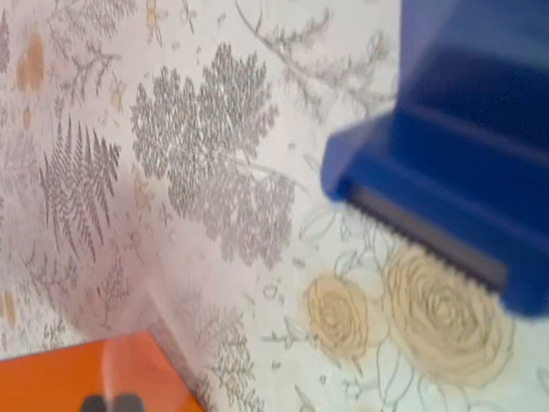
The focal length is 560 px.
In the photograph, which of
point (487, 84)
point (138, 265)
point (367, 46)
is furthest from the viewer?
point (138, 265)

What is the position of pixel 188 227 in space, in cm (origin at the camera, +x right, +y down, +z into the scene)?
(-4.4, 1.0, 28.5)

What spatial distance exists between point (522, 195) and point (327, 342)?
13.5cm

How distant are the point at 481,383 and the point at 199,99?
0.488 feet

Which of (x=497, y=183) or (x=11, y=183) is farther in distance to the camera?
(x=11, y=183)

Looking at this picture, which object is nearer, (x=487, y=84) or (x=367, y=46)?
(x=487, y=84)

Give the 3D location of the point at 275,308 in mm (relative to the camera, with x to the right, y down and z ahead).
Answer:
(-3, 38, 245)

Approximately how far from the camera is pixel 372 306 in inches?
8.26

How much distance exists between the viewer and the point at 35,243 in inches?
18.88

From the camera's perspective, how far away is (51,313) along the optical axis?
1.516 ft

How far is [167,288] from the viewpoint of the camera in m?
0.309

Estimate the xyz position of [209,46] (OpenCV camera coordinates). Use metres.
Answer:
(-0.030, -0.068, 0.253)

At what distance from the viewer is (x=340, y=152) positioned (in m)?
0.117

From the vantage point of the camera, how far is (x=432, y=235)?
10.4 centimetres

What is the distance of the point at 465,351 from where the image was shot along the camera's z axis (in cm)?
18.8

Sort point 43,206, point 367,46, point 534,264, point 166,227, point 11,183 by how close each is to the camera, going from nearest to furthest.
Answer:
point 534,264 < point 367,46 < point 166,227 < point 43,206 < point 11,183

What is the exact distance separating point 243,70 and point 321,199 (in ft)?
0.201

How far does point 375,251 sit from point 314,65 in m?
0.063

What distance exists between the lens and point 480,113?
120 millimetres

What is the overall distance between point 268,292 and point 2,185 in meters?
0.409

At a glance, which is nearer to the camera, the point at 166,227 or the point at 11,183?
the point at 166,227

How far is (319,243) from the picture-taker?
222 millimetres

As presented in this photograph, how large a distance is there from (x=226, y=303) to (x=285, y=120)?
3.53 inches
